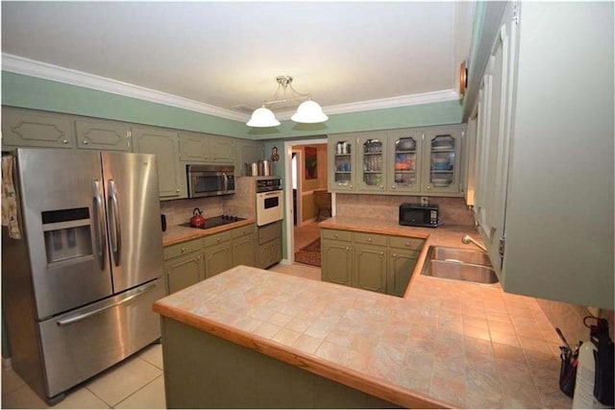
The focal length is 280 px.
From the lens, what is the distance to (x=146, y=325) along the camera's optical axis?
249cm

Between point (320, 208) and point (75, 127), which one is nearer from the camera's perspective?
point (75, 127)

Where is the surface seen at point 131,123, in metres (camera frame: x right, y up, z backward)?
(-1.75, 0.81, -2.77)

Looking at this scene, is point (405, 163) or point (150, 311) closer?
point (150, 311)

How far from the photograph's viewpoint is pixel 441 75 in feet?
8.35

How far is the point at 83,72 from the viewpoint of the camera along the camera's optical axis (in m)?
2.34

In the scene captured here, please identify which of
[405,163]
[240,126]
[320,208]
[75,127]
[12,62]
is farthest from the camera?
[320,208]

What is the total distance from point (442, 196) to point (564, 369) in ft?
8.47

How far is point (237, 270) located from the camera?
1933 mm

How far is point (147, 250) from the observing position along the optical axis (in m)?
2.48

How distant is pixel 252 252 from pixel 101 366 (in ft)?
6.84

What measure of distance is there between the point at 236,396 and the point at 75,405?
4.99 feet

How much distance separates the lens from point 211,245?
3357 mm

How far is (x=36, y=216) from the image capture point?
5.96 feet

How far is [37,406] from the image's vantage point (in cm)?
194

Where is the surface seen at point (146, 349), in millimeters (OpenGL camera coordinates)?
(-1471, -1318, -2553)

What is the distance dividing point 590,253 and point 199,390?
1.71 meters

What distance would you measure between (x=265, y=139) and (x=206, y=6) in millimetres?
2980

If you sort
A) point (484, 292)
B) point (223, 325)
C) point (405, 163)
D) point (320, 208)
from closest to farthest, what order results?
1. point (223, 325)
2. point (484, 292)
3. point (405, 163)
4. point (320, 208)

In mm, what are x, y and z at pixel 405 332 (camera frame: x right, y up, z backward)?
(418, -543, -1186)

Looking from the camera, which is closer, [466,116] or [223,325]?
[223,325]

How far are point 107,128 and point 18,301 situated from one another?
153cm

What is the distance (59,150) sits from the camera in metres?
1.93
